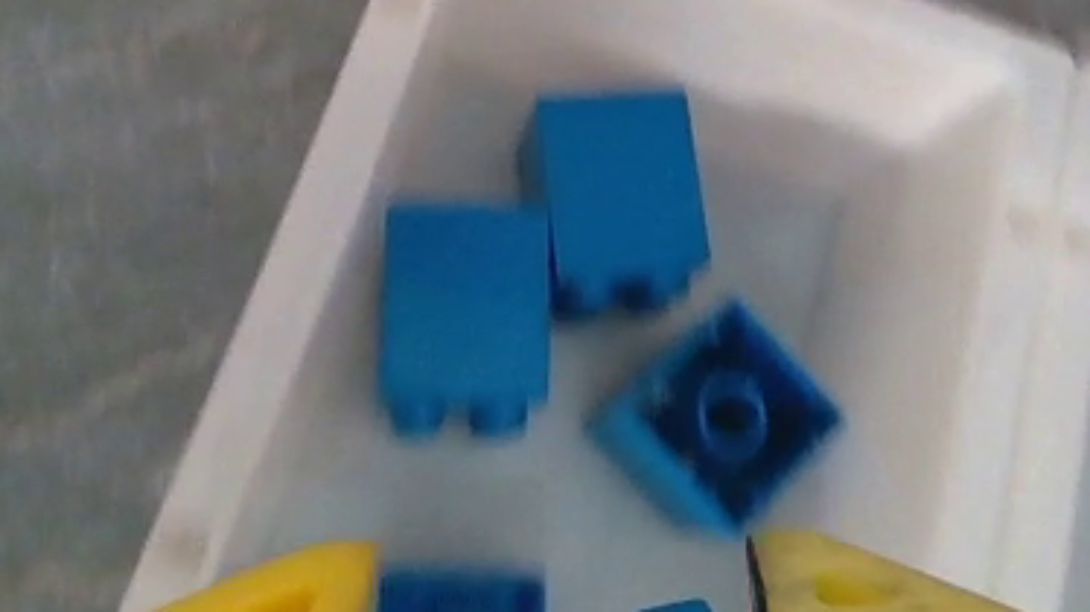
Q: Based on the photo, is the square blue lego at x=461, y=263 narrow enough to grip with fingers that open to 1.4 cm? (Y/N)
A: N.
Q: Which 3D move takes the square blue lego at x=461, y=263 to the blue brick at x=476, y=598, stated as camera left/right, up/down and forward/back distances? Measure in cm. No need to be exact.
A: 0 cm to the right; 6 cm down; 1 cm back.
